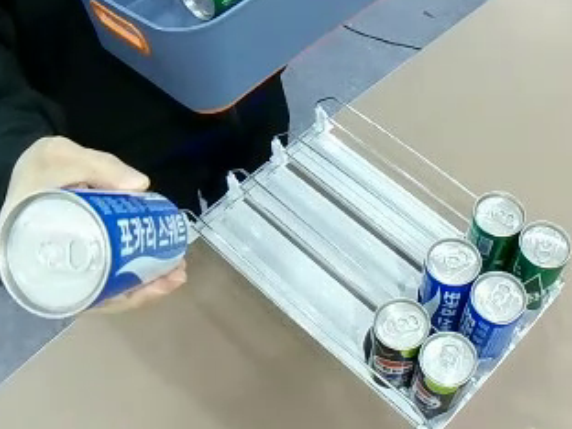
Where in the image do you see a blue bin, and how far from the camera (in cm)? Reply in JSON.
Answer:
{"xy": [230, 50], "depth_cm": 52.3}

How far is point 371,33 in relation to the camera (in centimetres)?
227.8

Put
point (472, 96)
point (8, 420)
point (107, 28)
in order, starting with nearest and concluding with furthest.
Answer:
point (107, 28), point (8, 420), point (472, 96)

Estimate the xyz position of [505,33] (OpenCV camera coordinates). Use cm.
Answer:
(32.8, -27.8, 93.8)

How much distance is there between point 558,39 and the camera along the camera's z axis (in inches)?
36.50

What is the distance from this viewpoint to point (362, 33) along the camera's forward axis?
2286 millimetres

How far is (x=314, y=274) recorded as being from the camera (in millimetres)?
743

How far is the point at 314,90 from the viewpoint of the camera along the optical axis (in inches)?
84.78

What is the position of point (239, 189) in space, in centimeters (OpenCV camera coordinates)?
(-5.8, -3.1, 81.1)

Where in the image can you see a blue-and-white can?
(90, 246)

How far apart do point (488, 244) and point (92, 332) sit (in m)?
0.447

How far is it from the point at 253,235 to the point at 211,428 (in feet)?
0.765

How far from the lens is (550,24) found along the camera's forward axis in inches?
37.27

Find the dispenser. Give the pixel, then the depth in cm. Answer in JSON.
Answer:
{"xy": [301, 211], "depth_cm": 79.0}

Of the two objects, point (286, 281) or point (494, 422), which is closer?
point (494, 422)

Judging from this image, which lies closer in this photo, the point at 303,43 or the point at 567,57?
the point at 303,43

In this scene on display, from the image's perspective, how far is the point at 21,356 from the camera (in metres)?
1.696

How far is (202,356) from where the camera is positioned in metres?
0.705

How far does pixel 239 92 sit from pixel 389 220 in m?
0.286

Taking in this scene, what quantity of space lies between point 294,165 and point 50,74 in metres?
0.319
